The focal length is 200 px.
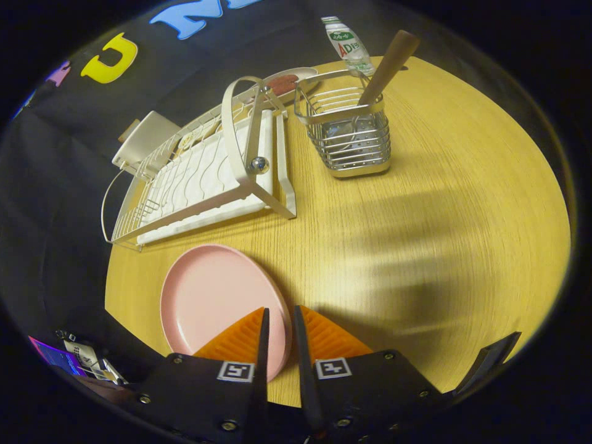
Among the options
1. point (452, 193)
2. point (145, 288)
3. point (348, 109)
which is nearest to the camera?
point (348, 109)

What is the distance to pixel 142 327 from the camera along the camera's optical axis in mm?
252

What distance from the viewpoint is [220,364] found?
0.195 feet

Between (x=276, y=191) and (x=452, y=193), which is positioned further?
(x=276, y=191)

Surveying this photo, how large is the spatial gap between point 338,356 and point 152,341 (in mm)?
361

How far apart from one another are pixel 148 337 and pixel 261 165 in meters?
0.391

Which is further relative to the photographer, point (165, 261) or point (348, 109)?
point (165, 261)

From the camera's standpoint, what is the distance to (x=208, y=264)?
0.731 feet

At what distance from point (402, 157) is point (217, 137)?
355mm

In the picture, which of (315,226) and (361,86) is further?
(361,86)

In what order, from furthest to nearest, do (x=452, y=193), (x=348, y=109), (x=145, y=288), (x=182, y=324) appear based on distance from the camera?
(x=145, y=288), (x=182, y=324), (x=452, y=193), (x=348, y=109)

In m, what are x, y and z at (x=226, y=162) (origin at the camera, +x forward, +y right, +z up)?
(0.318, -0.117, 0.118)

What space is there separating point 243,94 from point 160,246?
354 mm

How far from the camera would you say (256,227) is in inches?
9.20

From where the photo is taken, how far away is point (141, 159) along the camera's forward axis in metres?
0.398

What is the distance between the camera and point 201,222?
0.832 ft

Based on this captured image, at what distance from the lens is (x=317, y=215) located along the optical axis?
0.685 feet

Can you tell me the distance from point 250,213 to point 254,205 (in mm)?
28

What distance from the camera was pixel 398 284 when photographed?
0.473 ft

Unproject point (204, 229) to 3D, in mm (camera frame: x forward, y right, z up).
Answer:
(274, -134, -12)

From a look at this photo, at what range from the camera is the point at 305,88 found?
318 mm

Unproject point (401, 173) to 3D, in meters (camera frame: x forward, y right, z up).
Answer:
(0.187, 0.111, 0.059)

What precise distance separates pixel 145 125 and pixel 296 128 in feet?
1.539
